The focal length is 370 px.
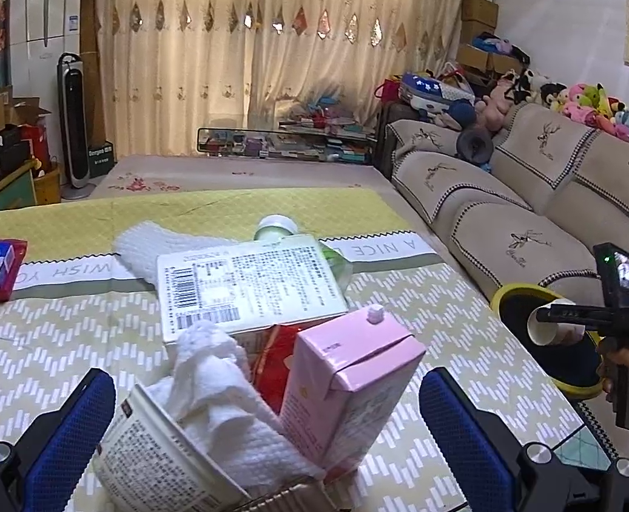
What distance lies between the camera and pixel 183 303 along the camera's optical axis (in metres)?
0.225

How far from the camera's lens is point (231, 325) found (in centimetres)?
21.9

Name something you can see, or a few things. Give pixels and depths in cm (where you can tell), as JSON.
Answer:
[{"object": "tipped noodle bowl", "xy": [156, 467], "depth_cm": 13.8}, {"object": "sofa", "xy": [538, 212]}, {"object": "pink carton", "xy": [350, 388], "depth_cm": 14.2}, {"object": "white flat box", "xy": [247, 285], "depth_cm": 24.3}, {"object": "green-white bottle", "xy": [278, 227]}, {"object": "bin", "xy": [517, 297], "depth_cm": 55.6}]

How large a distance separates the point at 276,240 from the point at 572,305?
0.367 metres

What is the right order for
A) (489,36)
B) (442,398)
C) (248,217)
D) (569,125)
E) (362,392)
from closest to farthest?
(442,398) → (362,392) → (248,217) → (569,125) → (489,36)

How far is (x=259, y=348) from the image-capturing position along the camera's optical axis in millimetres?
228

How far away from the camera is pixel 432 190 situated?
70.23 inches

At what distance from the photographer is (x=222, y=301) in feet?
0.757

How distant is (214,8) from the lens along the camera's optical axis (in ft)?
7.428

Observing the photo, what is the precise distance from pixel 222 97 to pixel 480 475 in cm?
298.4

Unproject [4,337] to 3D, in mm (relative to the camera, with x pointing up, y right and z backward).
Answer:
(-73, -278, -248)

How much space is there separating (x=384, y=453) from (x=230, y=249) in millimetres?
183

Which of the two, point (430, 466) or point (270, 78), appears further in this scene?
point (270, 78)

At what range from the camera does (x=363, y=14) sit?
8.007 feet

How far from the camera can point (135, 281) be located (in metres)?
0.353

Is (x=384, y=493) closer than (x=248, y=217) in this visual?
Yes

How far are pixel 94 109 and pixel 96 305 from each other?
2.609 m

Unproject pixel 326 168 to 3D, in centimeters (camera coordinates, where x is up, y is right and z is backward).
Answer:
(57.9, 8.4, -245.8)
